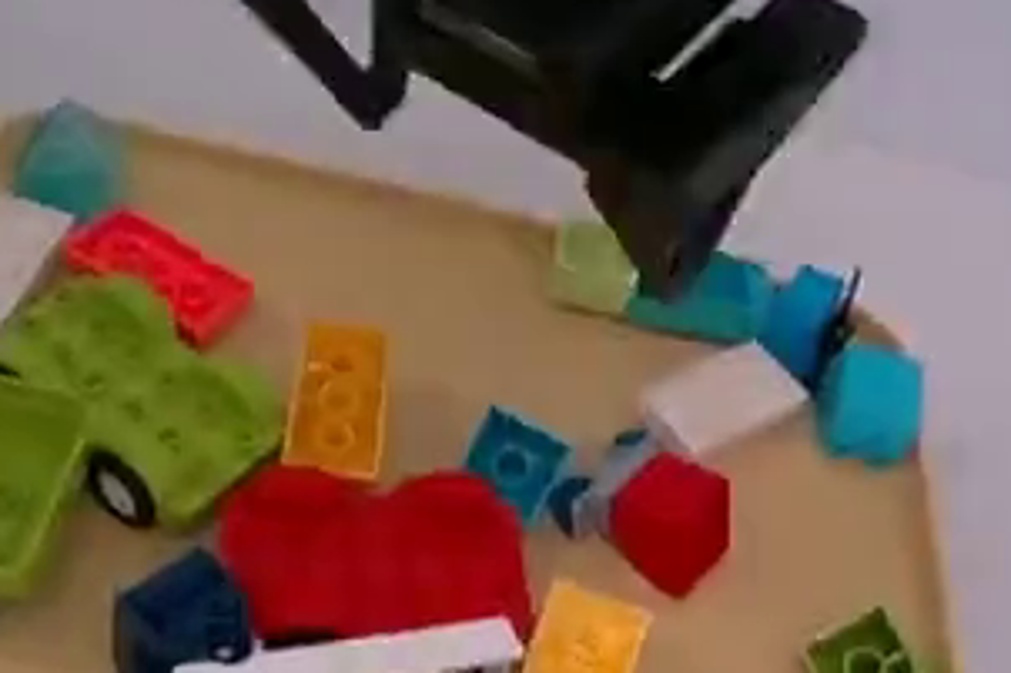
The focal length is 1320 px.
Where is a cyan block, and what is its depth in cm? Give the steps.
Pixel: (875, 386)
Endpoints: (870, 346), (870, 463)
Span in pixels = 463 - 346 = 117 px
Actual span ≈ 4.5 cm
Distance = focal length × actual span / span in pixels = 1320 × 4.5 / 117 = 50.8 cm
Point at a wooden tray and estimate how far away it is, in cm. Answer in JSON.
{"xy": [436, 269], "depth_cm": 52.9}
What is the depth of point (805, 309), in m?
0.518
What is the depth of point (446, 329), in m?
0.508
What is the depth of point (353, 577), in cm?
39.2
